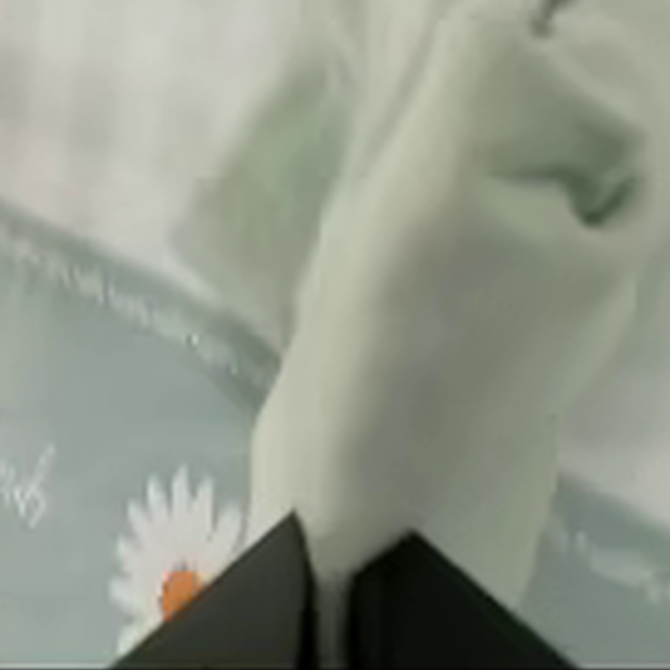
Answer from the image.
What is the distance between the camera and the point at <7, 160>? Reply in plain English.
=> Close to 640 millimetres.
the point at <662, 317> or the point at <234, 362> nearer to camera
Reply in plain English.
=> Should be the point at <662, 317>.
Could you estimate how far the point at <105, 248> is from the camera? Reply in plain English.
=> The depth is 568 millimetres.
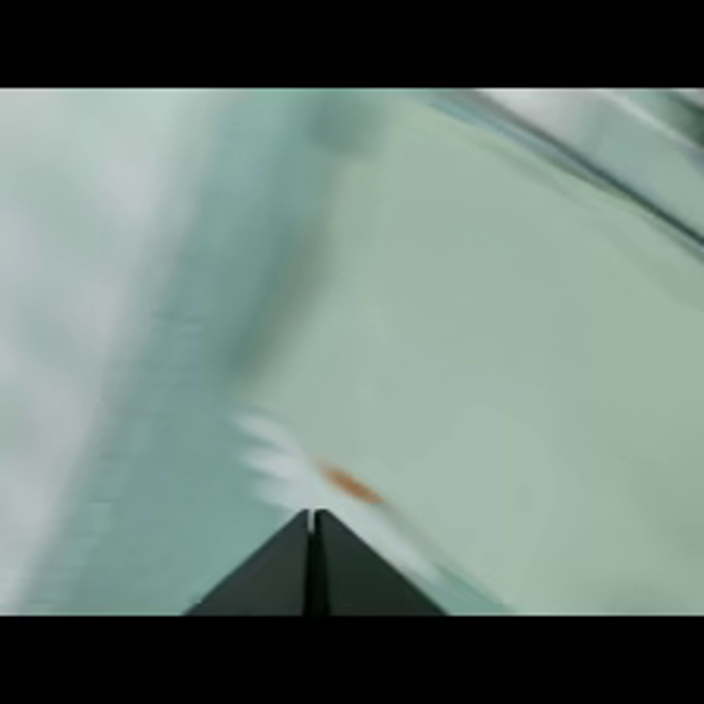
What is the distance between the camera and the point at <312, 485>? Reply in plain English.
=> Close to 412 millimetres.
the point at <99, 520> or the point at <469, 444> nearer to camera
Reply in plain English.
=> Should be the point at <469, 444>.
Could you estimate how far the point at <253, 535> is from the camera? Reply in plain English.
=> The depth is 434 millimetres.
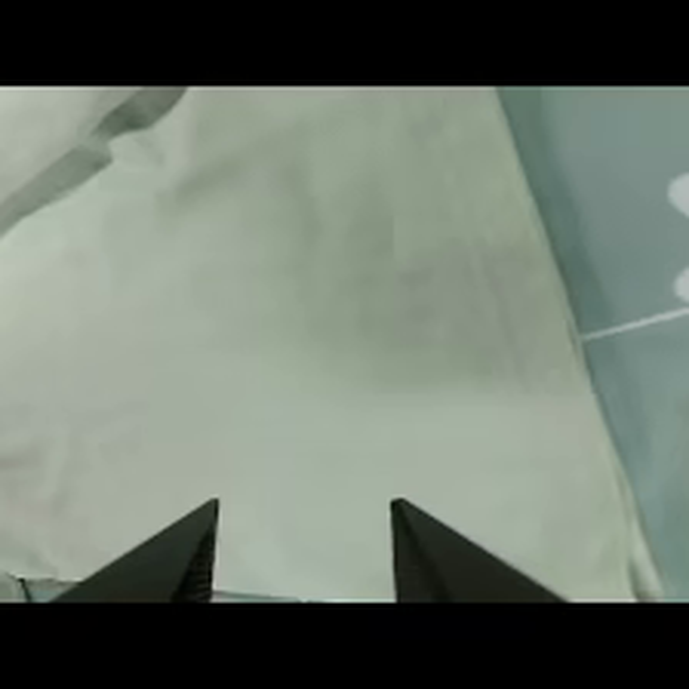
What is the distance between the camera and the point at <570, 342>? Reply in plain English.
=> Close to 191 millimetres.
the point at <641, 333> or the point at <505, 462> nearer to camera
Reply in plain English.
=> Should be the point at <641, 333>.
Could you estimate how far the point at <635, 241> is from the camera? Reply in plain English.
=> The depth is 171 millimetres.
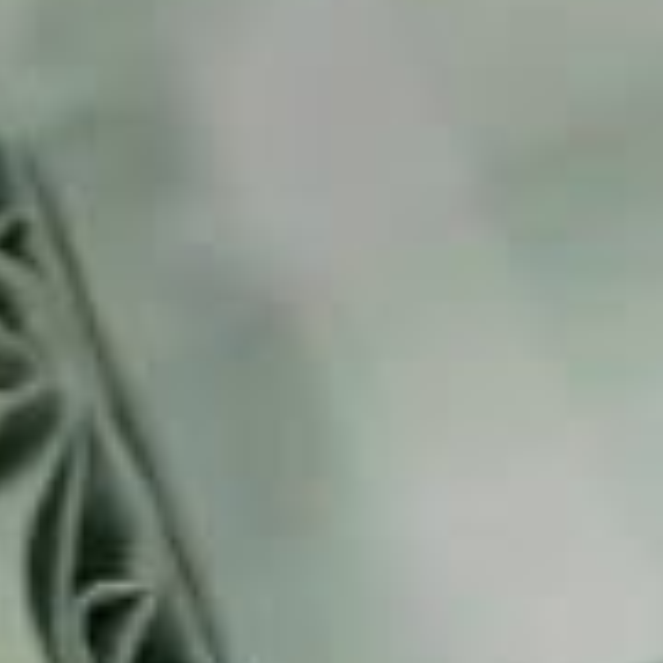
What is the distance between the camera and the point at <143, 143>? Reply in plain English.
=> Close to 296 millimetres.
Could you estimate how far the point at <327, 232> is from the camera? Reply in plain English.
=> The depth is 279 millimetres.
